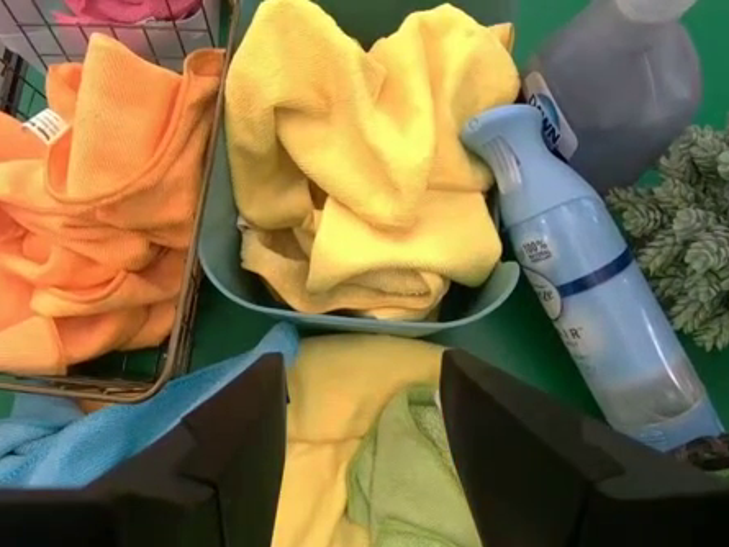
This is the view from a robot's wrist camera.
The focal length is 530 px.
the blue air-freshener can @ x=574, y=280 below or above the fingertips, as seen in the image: above
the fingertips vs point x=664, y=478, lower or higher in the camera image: higher
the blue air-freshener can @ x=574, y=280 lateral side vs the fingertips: right
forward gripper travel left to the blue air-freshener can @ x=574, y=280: 20 cm
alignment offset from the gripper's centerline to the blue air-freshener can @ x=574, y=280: right by 15 cm / down by 5 cm
